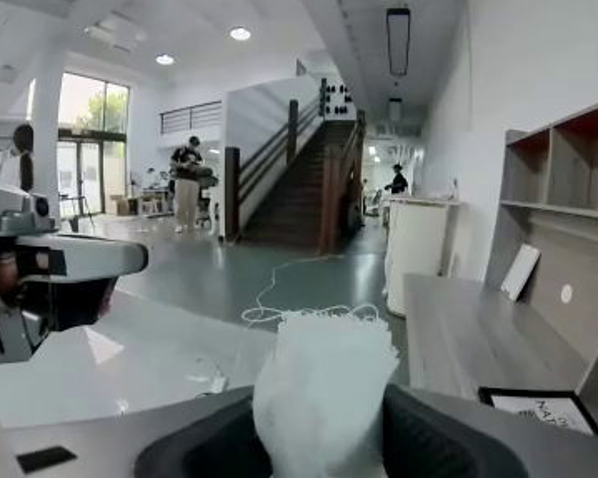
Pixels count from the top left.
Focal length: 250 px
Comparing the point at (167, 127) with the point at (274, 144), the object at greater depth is the point at (167, 127).
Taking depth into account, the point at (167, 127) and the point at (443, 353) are 31.3 feet apart.
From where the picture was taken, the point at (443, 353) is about 1.5 feet away.
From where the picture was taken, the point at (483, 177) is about 4.0 feet away.
